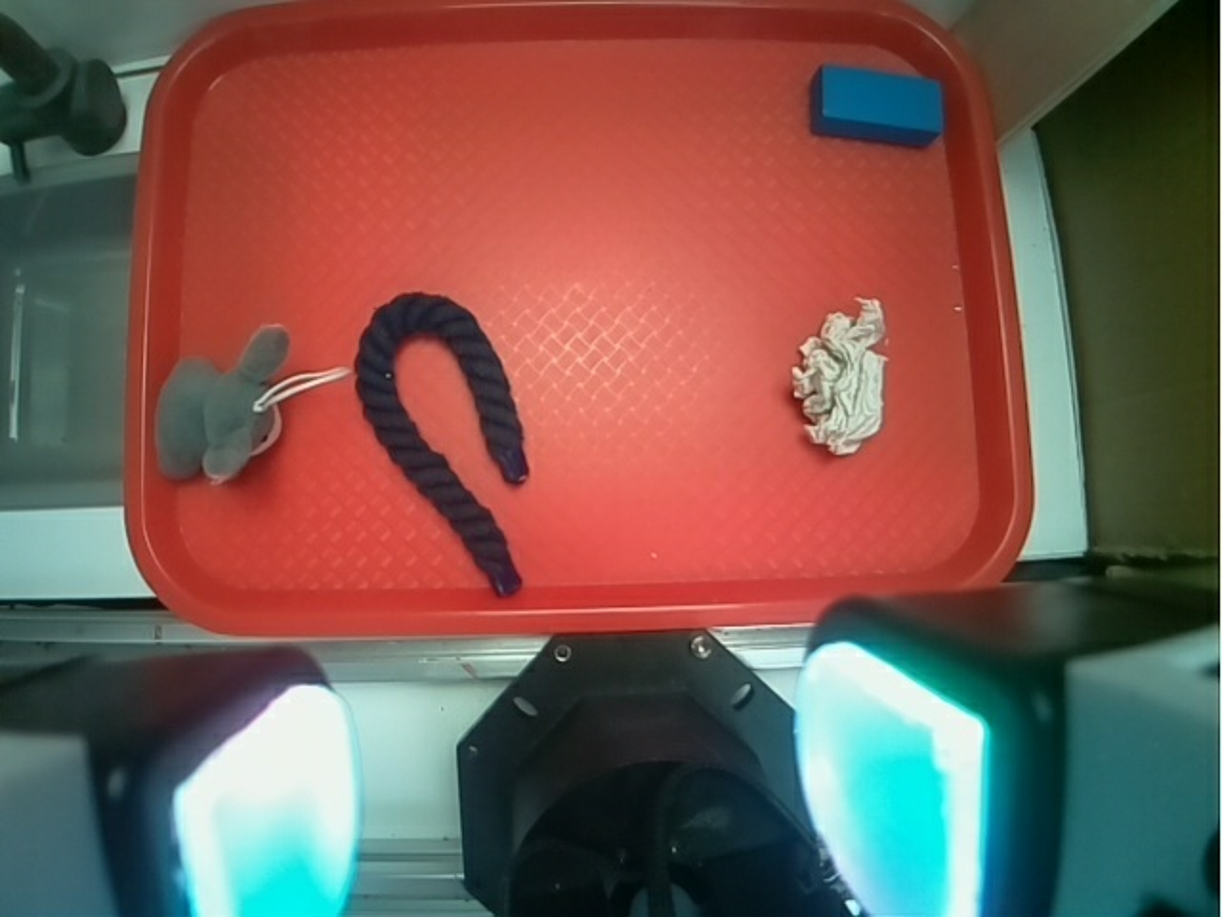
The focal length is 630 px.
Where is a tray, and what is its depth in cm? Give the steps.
Pixel: (571, 591)
Opposite edges: (132, 319), (1016, 319)
Size in pixels = 1016 - 132 = 884 px
Physical size ~ 40.5 cm
Distance from the camera = focal length * physical size / size in pixels = 630 * 40.5 / 884 = 28.9 cm
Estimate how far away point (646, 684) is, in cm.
26.2
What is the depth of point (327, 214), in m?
0.290
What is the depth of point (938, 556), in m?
0.284
